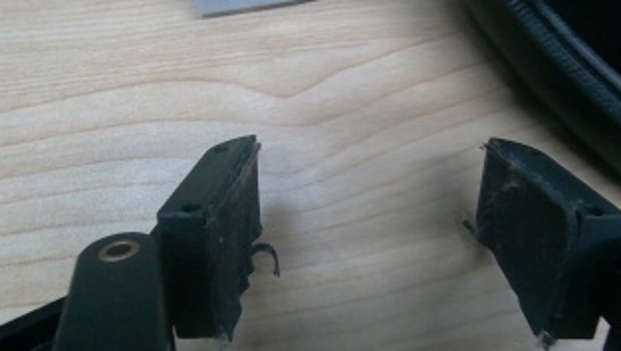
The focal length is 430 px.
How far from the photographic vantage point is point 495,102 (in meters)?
0.164

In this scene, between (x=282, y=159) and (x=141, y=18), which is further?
(x=141, y=18)

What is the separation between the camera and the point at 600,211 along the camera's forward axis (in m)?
0.072

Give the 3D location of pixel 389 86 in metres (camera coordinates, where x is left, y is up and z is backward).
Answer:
(-0.031, 0.035, -0.166)

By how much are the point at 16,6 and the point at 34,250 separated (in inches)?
4.25

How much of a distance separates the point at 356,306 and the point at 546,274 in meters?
0.070

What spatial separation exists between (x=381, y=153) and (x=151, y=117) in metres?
0.086

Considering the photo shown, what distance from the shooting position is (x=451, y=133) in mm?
159

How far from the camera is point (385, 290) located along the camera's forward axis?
140 mm

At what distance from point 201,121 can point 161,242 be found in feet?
0.306

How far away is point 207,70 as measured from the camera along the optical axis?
0.553 feet

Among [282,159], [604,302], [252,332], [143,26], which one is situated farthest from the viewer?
[143,26]

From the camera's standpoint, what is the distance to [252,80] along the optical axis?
6.57 inches

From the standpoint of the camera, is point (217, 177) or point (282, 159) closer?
point (217, 177)

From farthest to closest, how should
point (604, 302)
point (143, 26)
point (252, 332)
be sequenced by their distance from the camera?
point (143, 26)
point (252, 332)
point (604, 302)

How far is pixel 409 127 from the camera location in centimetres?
16.0

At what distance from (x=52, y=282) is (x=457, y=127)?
0.148 metres

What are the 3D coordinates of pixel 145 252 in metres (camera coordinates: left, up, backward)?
(0.026, -0.012, -0.070)

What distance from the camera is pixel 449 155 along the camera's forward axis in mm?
155

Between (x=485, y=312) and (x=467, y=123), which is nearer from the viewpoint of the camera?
(x=485, y=312)

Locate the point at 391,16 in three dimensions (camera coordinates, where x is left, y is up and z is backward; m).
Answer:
(-0.035, 0.068, -0.179)

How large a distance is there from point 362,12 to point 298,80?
0.043 meters

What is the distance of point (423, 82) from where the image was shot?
0.167 m
